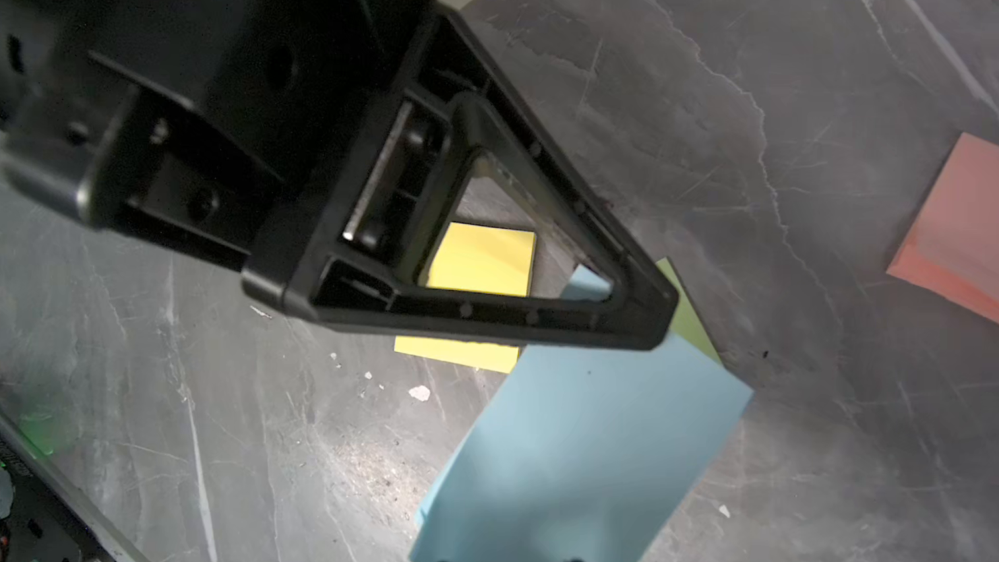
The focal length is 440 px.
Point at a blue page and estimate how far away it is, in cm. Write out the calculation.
Location: (601, 431)
Opposite edges: (486, 409), (661, 527)
Span in the image = √((661 - 486)² + (527 - 409)²) = 211 px
Physical span ≈ 4.6 cm
Distance from the camera = focal length · physical span / span in the image = 440 · 4.6 / 211 = 9.6 cm
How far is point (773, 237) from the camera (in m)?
0.235
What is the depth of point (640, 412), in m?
0.103
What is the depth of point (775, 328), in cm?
23.0
